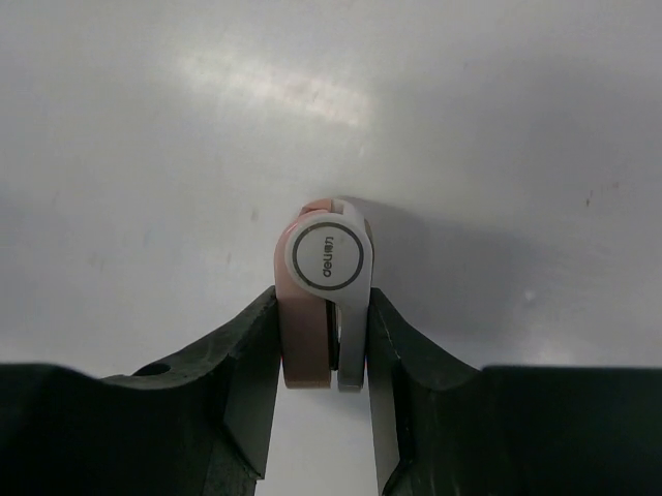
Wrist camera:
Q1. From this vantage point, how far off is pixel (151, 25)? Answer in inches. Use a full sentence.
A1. From where the picture was taken, pixel (151, 25) is about 5.6 inches away.

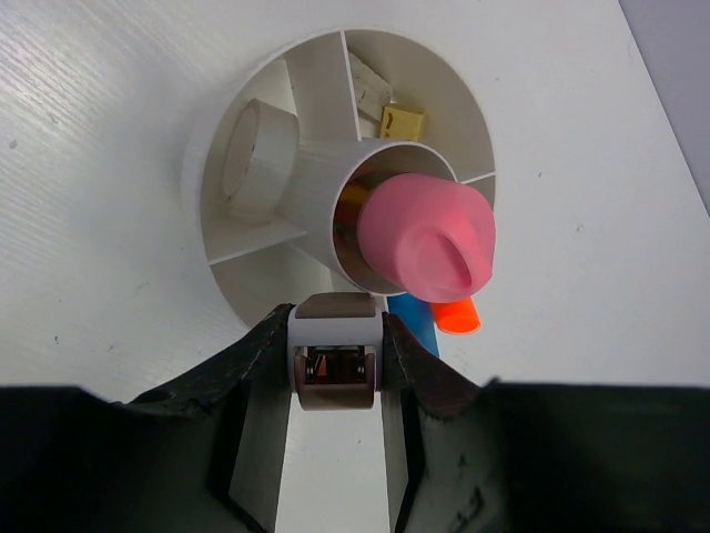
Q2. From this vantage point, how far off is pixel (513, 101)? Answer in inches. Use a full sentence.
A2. From where the picture was taken, pixel (513, 101) is about 13.0 inches away.

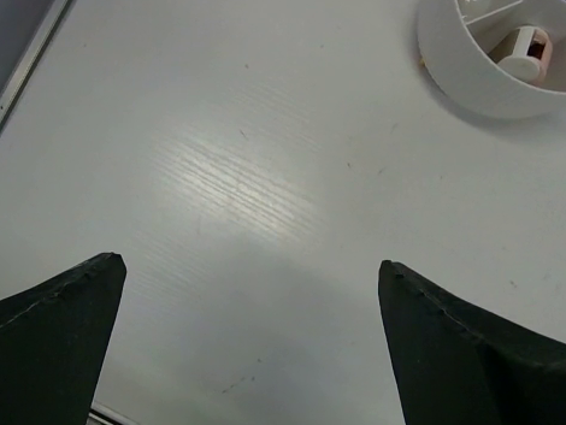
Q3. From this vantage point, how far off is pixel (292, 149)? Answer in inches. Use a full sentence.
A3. From where the picture was taken, pixel (292, 149) is about 15.3 inches away.

